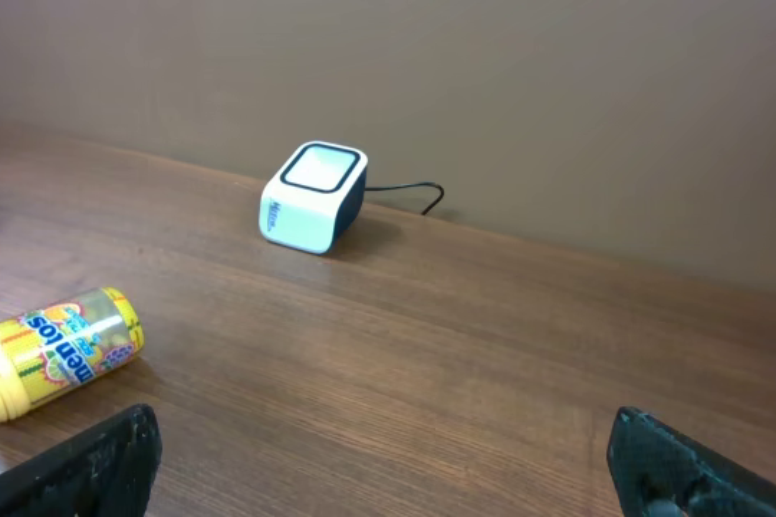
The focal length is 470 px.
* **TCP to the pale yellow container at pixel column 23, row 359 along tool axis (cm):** 14.8
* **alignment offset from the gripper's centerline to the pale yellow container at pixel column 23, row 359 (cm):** 21.3 to the left; 9.6 down
